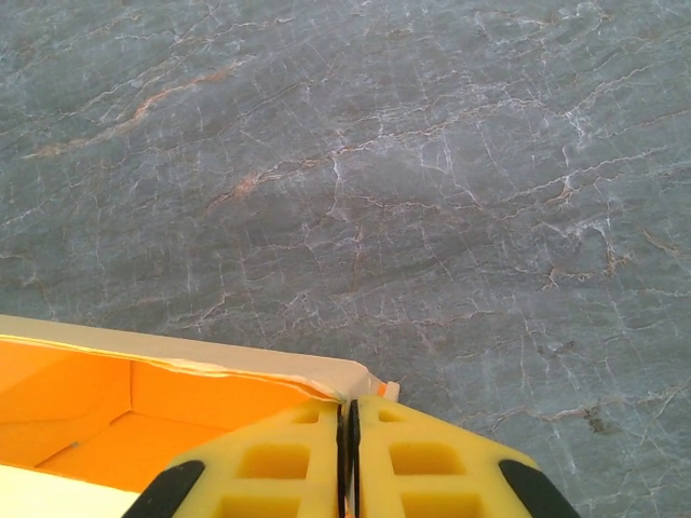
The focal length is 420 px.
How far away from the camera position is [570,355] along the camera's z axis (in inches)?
8.36

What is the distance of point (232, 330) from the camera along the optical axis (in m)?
0.25

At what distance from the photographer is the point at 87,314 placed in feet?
0.87

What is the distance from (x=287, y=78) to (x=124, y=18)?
0.548 feet

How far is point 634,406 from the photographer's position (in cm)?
20.1

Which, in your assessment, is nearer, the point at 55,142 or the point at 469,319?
the point at 469,319

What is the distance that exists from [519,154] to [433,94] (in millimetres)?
69

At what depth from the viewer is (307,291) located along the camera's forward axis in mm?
246

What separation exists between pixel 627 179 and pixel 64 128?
388 mm

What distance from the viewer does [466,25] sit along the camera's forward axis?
28.9 centimetres

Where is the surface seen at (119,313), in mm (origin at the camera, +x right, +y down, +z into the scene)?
(-144, 36, 262)

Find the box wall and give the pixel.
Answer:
(217, 362)

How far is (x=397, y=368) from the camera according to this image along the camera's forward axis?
0.22m

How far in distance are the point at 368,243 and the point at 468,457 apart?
0.19m

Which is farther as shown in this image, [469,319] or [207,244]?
[207,244]

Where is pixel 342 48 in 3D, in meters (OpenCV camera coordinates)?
(-0.005, -0.148, 0.300)

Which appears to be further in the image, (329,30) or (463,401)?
(329,30)

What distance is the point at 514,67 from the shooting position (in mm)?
272
